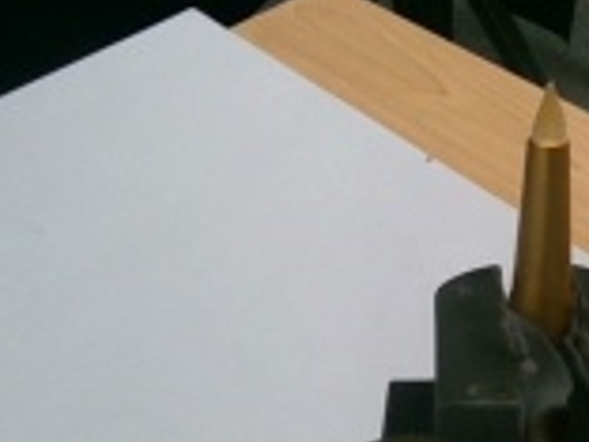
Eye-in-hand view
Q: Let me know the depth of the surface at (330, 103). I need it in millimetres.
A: 425 mm
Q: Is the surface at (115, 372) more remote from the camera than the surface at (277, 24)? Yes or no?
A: no
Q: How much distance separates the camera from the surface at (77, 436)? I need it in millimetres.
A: 300 mm
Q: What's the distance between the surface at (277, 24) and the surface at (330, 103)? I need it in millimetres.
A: 127 mm
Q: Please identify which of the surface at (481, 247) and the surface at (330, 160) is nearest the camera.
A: the surface at (481, 247)
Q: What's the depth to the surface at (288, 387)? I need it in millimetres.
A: 300 mm
